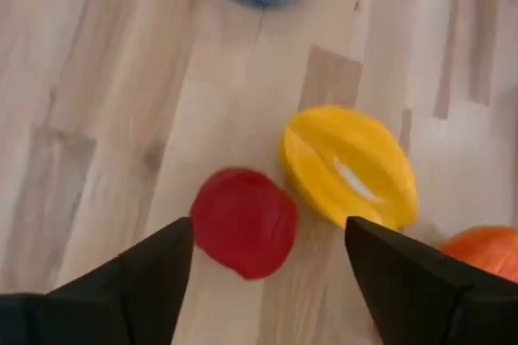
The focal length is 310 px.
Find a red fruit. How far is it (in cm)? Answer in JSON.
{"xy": [245, 210], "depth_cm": 16.4}
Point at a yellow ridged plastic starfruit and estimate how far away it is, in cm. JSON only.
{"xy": [346, 168], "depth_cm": 18.6}
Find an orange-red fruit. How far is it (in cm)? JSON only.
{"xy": [496, 248], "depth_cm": 20.4}
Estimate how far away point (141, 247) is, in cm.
7.8
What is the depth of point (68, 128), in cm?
19.9
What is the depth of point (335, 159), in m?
0.186
